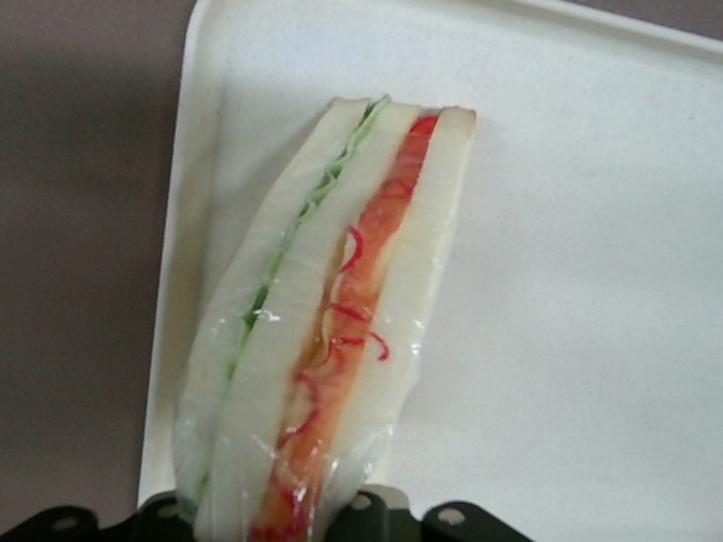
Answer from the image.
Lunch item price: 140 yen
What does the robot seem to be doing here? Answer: Gripping a wrapped sandwich
For this image, determine the depth of the surface at (355,419). [inches] No need to be exact. Answer: 5 inches.
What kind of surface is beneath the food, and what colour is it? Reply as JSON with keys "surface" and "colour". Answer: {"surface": "tray", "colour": "off-white"}
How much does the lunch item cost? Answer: The lunch item costs 140 yen.
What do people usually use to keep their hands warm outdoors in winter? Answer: Gloves or mittens
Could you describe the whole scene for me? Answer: A wrapped sandwich with white bread and green and red-orange fillings sits over a pale tray. Dark gripper fingers show at the bottom edge, on either side of it. A plain brownish-grey surface is visible beyond the tray.
